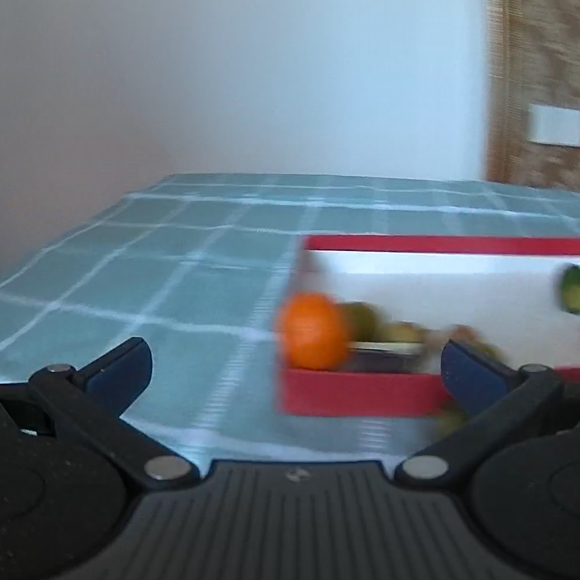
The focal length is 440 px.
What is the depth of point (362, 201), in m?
0.612
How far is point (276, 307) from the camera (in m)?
0.337
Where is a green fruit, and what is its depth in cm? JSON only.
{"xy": [579, 293], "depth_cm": 29.9}
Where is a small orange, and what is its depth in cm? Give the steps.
Location: (313, 330)
Endpoints: (313, 293), (313, 369)
Span in pixels = 369 - 293 = 76 px
Actual span ≈ 3.9 cm
Distance = focal length · actual span / span in pixels = 440 · 3.9 / 76 = 22.6 cm
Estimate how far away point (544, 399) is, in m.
0.078
